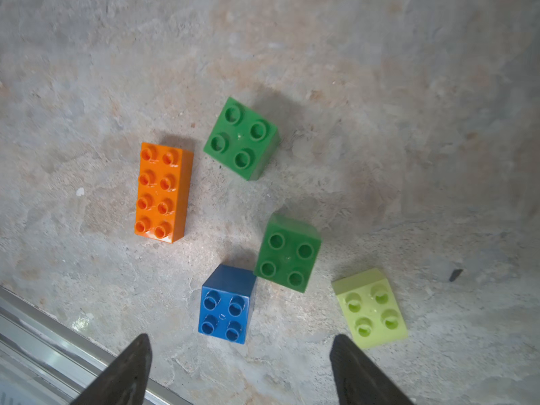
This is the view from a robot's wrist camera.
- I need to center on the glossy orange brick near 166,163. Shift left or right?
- Hmm, left.
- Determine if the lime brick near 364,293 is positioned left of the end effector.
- No
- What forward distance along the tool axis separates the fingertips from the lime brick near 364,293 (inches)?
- Roughly 1.8 inches ahead of the tips.
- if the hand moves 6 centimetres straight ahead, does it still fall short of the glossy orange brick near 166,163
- Yes
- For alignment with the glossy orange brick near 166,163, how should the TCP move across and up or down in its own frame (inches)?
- Move the gripper 2.1 inches to the left and 1.8 inches up.
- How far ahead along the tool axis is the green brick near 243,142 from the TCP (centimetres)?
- Roughly 6.7 centimetres.
